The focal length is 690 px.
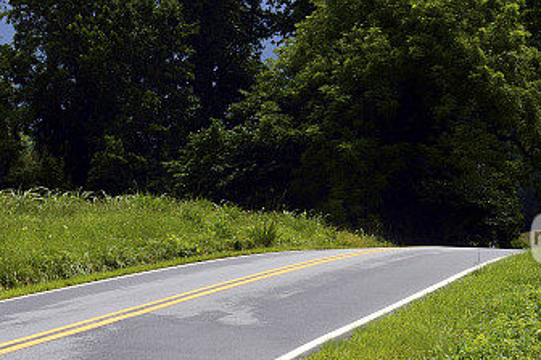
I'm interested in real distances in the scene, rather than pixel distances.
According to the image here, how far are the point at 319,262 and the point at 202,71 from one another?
3082 cm

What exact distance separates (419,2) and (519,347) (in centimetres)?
2426

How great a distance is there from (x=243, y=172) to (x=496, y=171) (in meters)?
11.7

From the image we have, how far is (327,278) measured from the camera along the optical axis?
13.1 meters

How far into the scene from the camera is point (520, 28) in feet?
99.1

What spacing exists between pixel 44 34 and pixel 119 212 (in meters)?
27.4

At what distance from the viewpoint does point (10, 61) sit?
4347 centimetres

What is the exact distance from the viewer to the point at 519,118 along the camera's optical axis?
29698 mm

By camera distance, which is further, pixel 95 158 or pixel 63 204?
pixel 95 158

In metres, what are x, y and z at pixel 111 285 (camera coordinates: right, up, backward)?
(-2.96, -1.97, -12.56)

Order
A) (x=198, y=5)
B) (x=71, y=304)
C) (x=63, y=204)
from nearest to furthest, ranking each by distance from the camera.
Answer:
1. (x=71, y=304)
2. (x=63, y=204)
3. (x=198, y=5)

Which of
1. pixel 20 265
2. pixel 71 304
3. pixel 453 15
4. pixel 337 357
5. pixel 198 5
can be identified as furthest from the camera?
pixel 198 5

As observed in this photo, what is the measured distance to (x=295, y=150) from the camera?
34.7 metres

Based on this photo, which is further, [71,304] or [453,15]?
[453,15]

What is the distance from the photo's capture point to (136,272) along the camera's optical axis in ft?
47.5

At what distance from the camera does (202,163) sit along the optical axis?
114 ft

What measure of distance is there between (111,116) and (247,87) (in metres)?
9.66

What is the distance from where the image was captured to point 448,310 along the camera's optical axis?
9330mm

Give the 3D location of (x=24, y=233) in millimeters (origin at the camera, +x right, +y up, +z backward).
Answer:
(-5412, -1196, -14854)

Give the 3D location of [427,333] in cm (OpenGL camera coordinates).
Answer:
(186, -184, -812)

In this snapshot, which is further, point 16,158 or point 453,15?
point 16,158

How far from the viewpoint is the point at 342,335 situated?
8.51 meters

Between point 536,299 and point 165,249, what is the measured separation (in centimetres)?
1042
